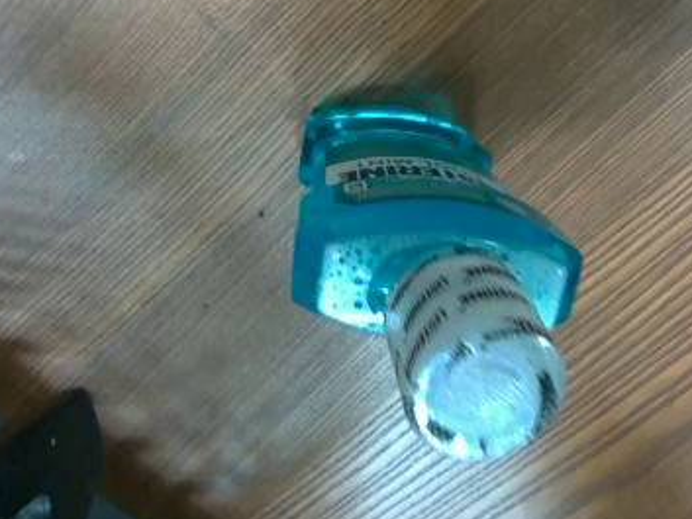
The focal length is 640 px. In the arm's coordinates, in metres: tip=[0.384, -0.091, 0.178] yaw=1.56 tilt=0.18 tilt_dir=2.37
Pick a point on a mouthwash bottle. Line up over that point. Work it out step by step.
Mouthwash bottle: pixel (434, 263)
Going straight down, the gripper lands at: (397, 325)
Offset right in the picture ≈ 0.009 m
Offset up in the picture ≈ 0.006 m
Picture right, in the arm's axes = (cos(yaw), sin(yaw)) = (cos(1.56), sin(1.56)) = (0.011, 1.000)
Picture up, in the arm's axes = (-sin(yaw), cos(yaw)) = (-1.000, 0.011)
Move = offset right · picture right + offset up · picture up = 0.009 · (0.011, 1.000) + 0.006 · (-1.000, 0.011) = (-0.006, 0.009) m
New position = tip + move = (0.384, -0.091) + (-0.006, 0.009) = (0.378, -0.082) m
Distance to move = √((-0.006)² + 0.009²) = 0.011 m
Lined up already (within 0.02 m)? 0.011 < 0.02, so yes
